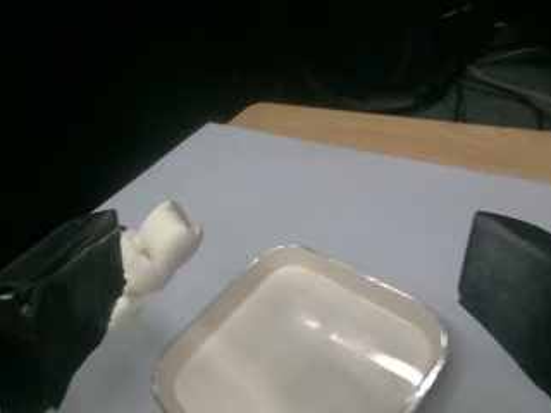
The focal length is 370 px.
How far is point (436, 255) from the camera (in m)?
0.270
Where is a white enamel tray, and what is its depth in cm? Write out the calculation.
Position in the image: (310, 341)
Endpoints: (185, 329), (443, 329)
Span in the image = 443 - 185 = 258 px
Real span ≈ 17.1 cm
Depth = focal length · real span / span in the image = 370 · 17.1 / 258 = 24.5 cm
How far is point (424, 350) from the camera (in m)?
0.223
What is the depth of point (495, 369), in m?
0.205
